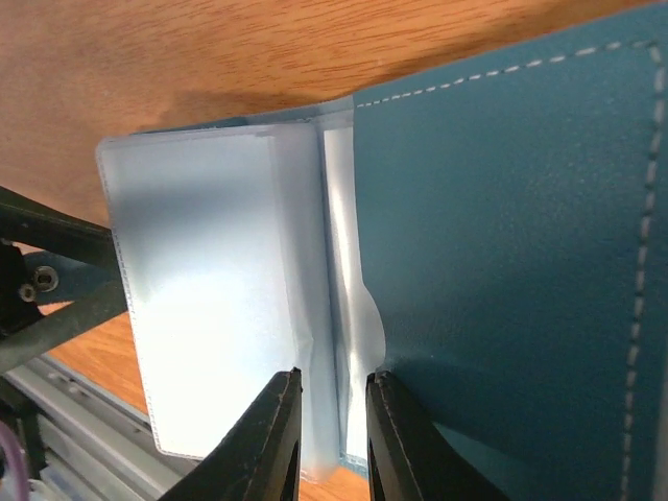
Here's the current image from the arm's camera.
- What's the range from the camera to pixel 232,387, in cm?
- Approximately 11.6 centimeters
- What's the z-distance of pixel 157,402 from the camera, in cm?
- Approximately 12.6 centimeters
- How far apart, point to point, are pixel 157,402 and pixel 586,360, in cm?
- Approximately 11.6 centimeters
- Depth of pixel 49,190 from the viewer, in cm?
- Approximately 19.8 centimeters
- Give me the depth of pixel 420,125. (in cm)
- Approximately 7.8 centimeters
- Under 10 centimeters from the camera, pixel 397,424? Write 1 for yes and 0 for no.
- 1
